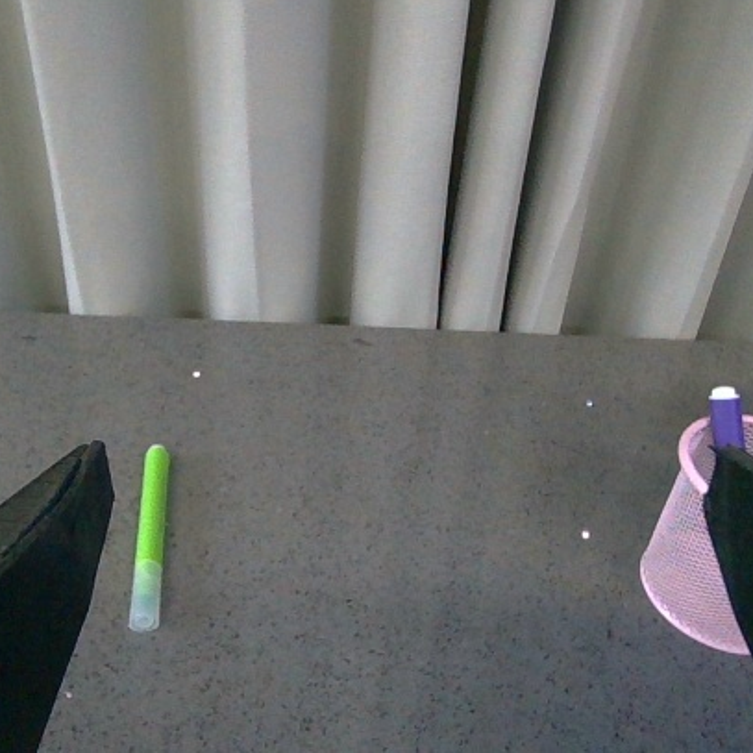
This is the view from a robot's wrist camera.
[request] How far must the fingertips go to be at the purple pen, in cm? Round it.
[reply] 35
